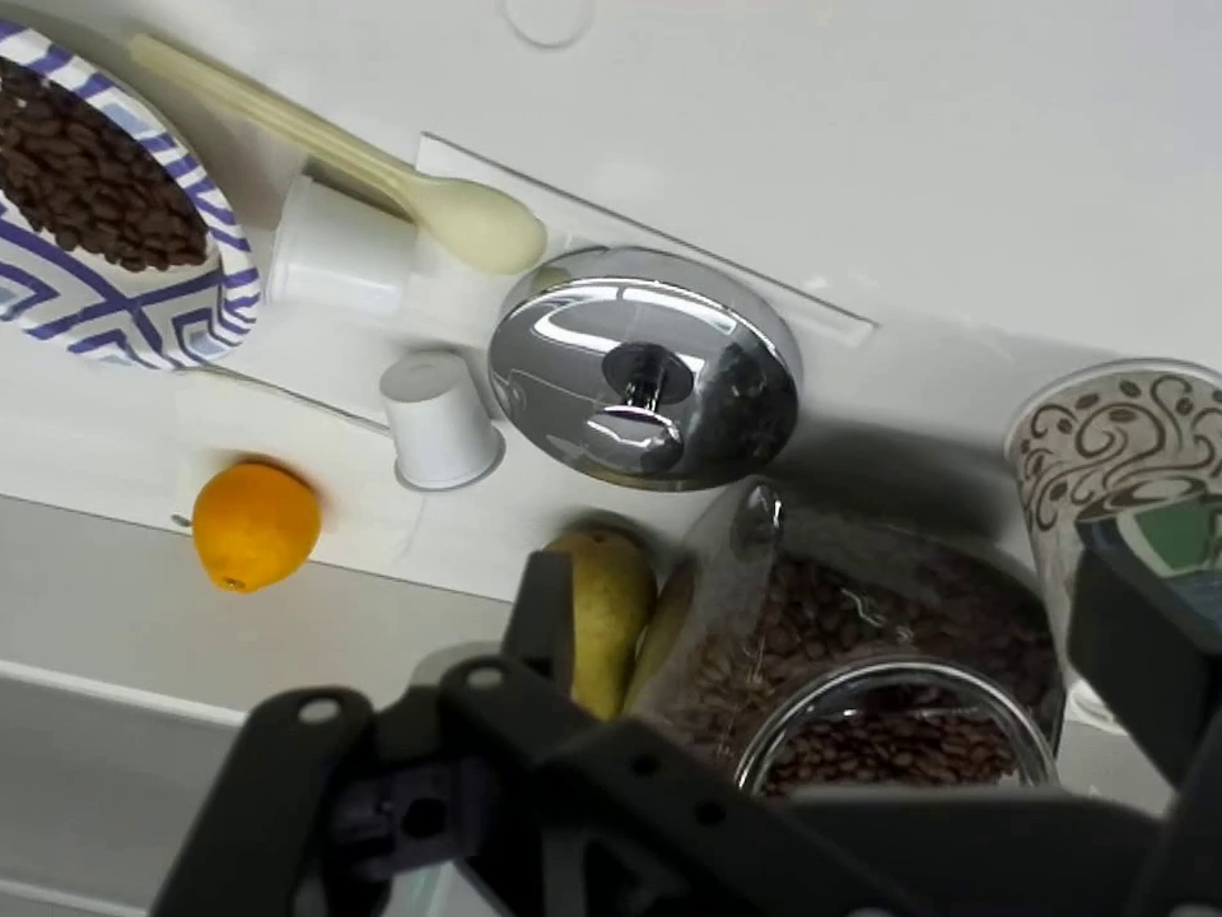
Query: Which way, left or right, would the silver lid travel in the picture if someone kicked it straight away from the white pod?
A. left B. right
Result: B.
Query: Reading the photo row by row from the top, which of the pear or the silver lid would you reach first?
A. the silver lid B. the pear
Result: A.
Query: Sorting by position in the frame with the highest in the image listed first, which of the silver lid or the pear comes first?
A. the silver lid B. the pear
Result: A.
